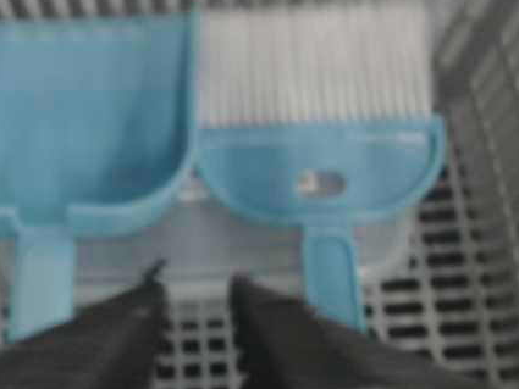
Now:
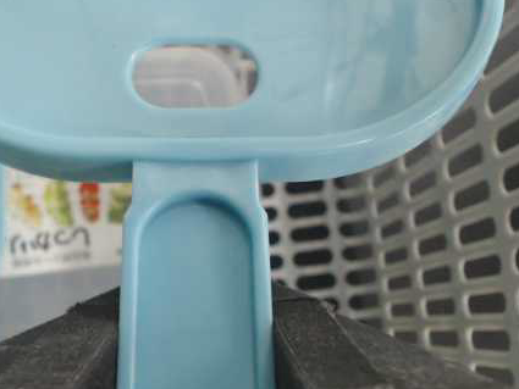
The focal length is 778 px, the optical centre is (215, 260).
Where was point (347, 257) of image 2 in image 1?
[474, 238]
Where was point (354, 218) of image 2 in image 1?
[480, 199]
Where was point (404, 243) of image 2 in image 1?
out of view
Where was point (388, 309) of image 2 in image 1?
out of view
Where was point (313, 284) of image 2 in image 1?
[442, 261]
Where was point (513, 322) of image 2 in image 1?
out of view
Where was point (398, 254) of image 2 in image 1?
out of view
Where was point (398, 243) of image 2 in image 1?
out of view
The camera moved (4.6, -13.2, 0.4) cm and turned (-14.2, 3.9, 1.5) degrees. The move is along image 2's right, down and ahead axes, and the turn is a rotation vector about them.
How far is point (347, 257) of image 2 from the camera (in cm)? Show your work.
In image 1: (474, 238)
Lens distortion: small
With the camera's turn undone = (474, 238) rotated by (14.2, -3.9, -1.5) degrees = (422, 36)
Shift in y = 36 - 257 = -221 px
Pixels from centre = 36 - 260 = -224 px
Depth = (focal length * move down - pixels from centre * move ahead) / shift = (778 * (-13.2) - (-224) * 0.4) / (-221) = (-10269.6 - (-89.6)) / (-221) = -10180 / (-221) = 46.1 cm
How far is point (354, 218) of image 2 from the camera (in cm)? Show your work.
In image 1: (480, 199)
Lens distortion: small
With the camera's turn undone = (480, 199) rotated by (14.2, -3.9, -1.5) degrees = (430, -6)
Shift in y = -6 - 218 = -224 px
Pixels from centre = -6 - 260 = -266 px
Depth = (focal length * move down - pixels from centre * move ahead) / shift = (778 * (-13.2) - (-266) * 0.4) / (-224) = (-10269.6 - (-106.4)) / (-224) = -10163.2 / (-224) = 45.4 cm
